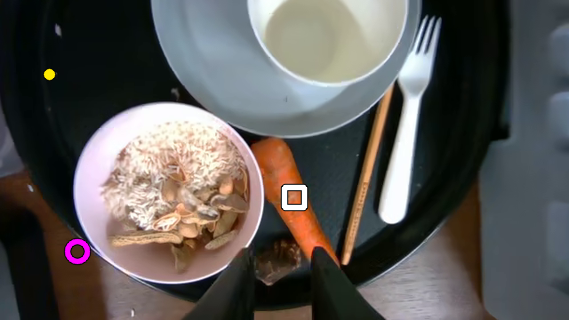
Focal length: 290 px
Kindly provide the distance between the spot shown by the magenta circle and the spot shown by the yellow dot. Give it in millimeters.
143
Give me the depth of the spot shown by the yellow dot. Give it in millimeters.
217
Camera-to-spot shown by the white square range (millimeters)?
213
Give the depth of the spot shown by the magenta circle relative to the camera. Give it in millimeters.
239
